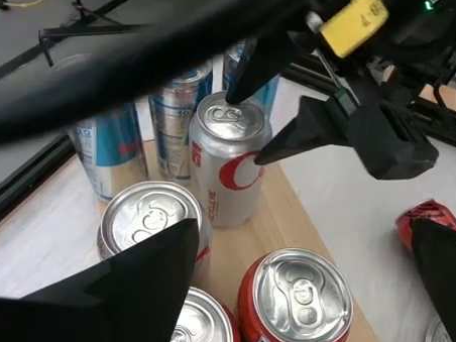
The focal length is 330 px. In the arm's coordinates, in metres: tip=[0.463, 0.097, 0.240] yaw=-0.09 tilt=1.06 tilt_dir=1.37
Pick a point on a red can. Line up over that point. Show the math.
Red can: at (429, 210)
Going straight down, the gripper lands at: (264, 305)
Offset right in the image ≈ 0.198 m
Offset up in the image ≈ 0.146 m
Image right, in the arm's axes = (cos(yaw), sin(yaw)) = (cos(-0.09), sin(-0.09)) = (0.996, -0.090)
Image up, in the arm's axes = (-sin(yaw), cos(yaw)) = (0.090, 0.996)
Move = offset right · image right + offset up · image up = 0.198 · (0.996, -0.090) + 0.146 · (0.090, 0.996) = (0.210, 0.128) m
New position = tip + move = (0.463, 0.097) + (0.210, 0.128) = (0.673, 0.225) m
Length of the move = √(0.210² + 0.128²) = 0.246 m
Lined up already (within 0.02 m)? 0.246 ≥ 0.02, so no
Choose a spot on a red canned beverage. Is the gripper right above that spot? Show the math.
Red canned beverage: at (295, 299)
Going straight down, the gripper lands at: (264, 305)
Offset right in the image ≈ 0.017 m
Offset up in the image ≈ 0.005 m
Image right, in the arm's axes = (cos(yaw), sin(yaw)) = (cos(-0.09), sin(-0.09)) = (0.996, -0.090)
Image up, in the arm's axes = (-sin(yaw), cos(yaw)) = (0.090, 0.996)
Move = offset right · image right + offset up · image up = 0.017 · (0.996, -0.090) + 0.005 · (0.090, 0.996) = (0.017, 0.003) m
New position = tip + move = (0.463, 0.097) + (0.017, 0.003) = (0.480, 0.100) m
Length of the move = √(0.017² + 0.003²) = 0.017 m
Lined up (within 0.02 m)? 0.017 < 0.02, so yes
